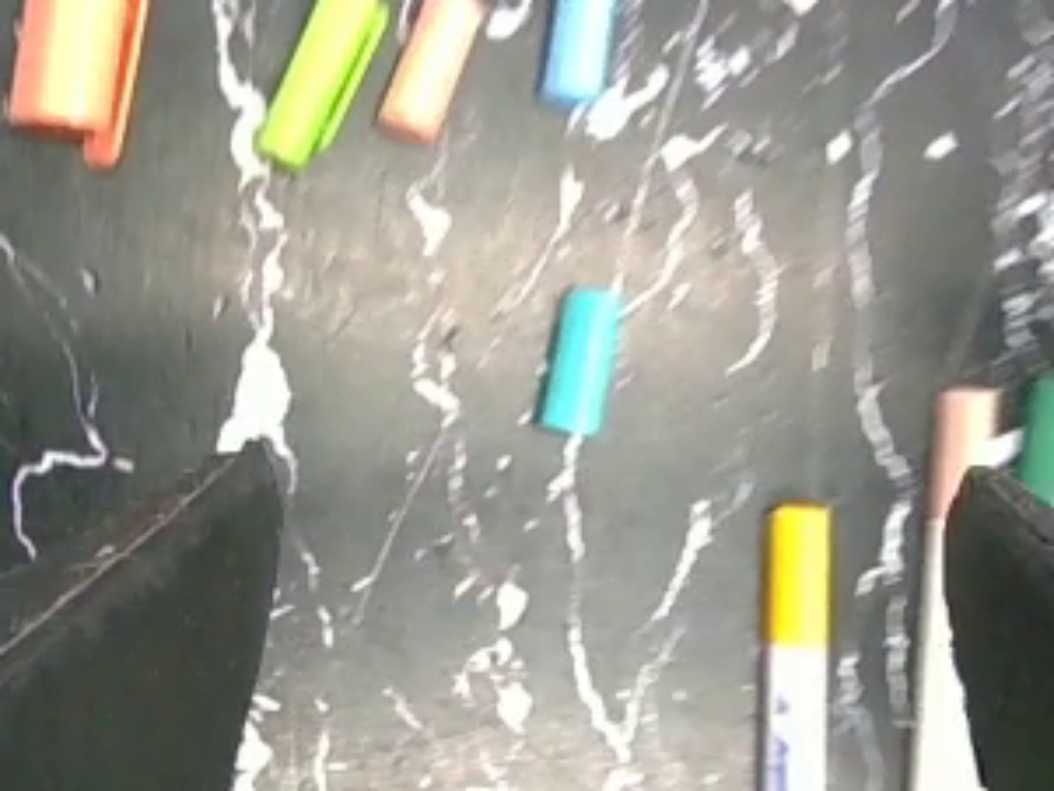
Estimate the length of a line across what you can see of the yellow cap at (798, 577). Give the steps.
Physical size: about 3.1 cm
Endpoints: (798, 505), (798, 645)
Size in the image = 645 - 505 = 140 px
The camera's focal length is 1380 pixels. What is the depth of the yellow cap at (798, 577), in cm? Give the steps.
Depth = focal length * physical size / size in the image = 1380 * 3.1 / 140 = 30.6 cm
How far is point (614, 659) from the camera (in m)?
0.30
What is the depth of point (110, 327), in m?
0.27
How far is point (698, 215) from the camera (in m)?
0.31
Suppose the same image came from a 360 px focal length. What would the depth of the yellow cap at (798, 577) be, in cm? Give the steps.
Depth = focal length * physical size / size in the image = 360 * 3.1 / 140 = 8.0 cm
